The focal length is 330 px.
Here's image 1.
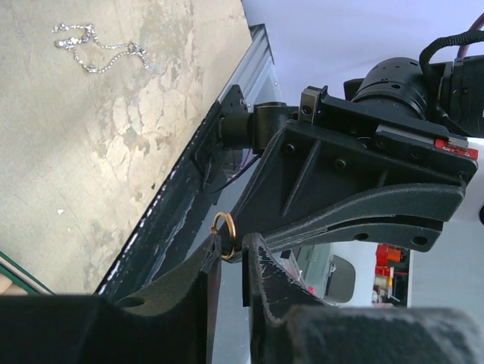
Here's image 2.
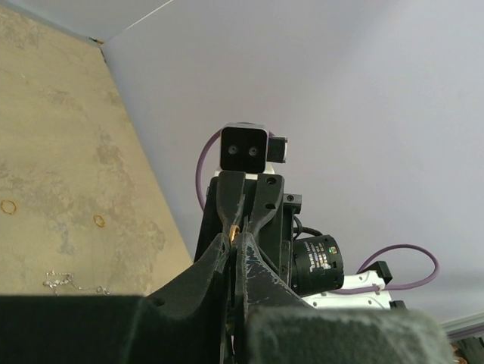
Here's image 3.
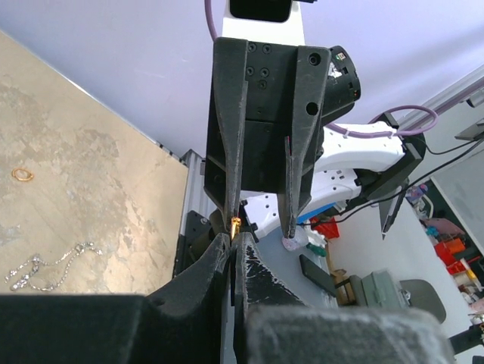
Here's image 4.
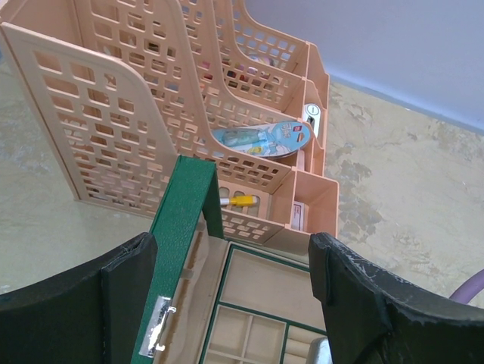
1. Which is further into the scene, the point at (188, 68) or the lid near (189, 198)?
The point at (188, 68)
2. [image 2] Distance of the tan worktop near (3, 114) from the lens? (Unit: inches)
20.2 inches
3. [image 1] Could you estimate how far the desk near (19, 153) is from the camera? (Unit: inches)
11.5 inches
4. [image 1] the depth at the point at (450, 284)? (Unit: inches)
92.3 inches
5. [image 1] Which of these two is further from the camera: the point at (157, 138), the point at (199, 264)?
The point at (157, 138)
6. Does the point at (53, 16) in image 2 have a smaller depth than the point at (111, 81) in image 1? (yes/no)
No
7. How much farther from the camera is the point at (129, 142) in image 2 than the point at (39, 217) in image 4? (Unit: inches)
16.5 inches
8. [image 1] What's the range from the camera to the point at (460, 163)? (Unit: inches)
6.1 inches
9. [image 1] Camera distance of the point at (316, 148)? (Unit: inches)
6.9 inches
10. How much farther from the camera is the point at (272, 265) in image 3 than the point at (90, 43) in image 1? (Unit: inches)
18.4 inches
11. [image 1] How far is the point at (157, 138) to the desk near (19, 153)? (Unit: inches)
7.1 inches
